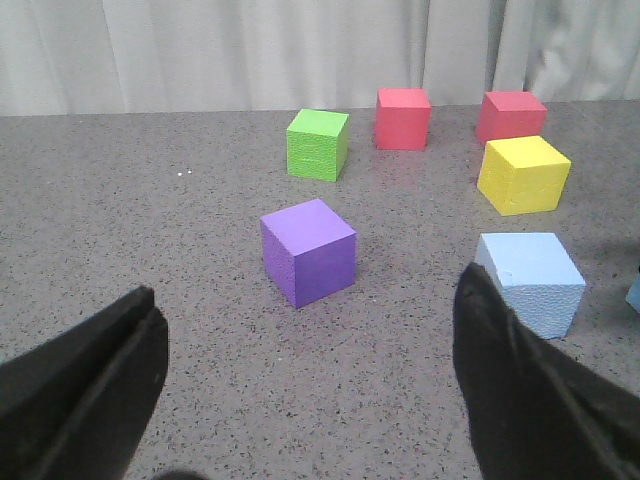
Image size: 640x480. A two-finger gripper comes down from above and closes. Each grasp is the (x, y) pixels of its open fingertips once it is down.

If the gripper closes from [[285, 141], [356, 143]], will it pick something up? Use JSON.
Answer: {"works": true}

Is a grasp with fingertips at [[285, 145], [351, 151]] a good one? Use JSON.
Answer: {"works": true}

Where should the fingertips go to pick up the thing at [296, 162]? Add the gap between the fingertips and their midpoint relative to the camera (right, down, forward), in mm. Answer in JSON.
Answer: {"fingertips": [[285, 141], [354, 148]], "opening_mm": 84, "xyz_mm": [-2, -87, 586]}

